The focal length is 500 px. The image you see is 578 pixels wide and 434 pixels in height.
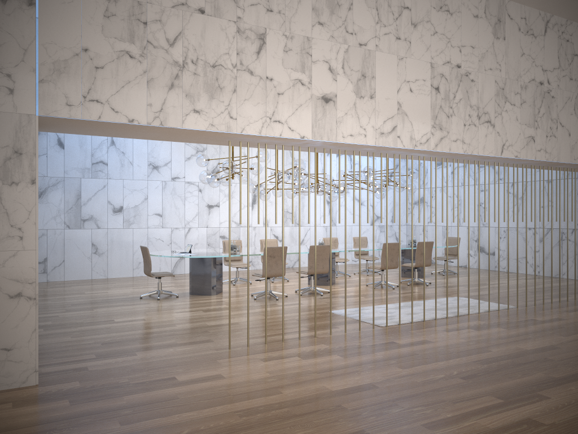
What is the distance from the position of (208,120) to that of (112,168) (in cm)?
801

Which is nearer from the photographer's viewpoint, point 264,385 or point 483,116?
point 264,385

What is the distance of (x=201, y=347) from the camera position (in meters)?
5.95

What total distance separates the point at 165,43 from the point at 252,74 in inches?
40.1

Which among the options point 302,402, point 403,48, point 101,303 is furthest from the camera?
point 101,303

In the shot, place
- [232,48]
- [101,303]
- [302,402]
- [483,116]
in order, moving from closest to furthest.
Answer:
[302,402] < [232,48] < [483,116] < [101,303]

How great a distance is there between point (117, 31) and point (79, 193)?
8127 millimetres

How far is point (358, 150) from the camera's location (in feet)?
23.4

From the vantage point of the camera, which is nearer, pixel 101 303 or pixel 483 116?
pixel 483 116

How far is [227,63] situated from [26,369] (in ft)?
12.1

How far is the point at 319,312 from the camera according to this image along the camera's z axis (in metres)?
8.12

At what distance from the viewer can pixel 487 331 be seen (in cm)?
677

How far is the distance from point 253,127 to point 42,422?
11.6ft

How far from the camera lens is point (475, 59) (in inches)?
299

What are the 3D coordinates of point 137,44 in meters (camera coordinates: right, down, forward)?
(-1.54, -1.75, 5.09)

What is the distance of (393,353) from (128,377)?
288 cm

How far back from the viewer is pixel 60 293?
402 inches

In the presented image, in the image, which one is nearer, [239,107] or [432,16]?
[239,107]

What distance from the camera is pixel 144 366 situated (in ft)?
17.1

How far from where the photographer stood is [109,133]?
565 centimetres

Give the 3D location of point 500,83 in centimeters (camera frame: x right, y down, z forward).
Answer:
(332, -209, 786)

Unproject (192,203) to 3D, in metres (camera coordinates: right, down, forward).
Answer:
(-2.64, -0.38, 13.67)

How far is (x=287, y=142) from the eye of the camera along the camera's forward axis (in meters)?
6.38
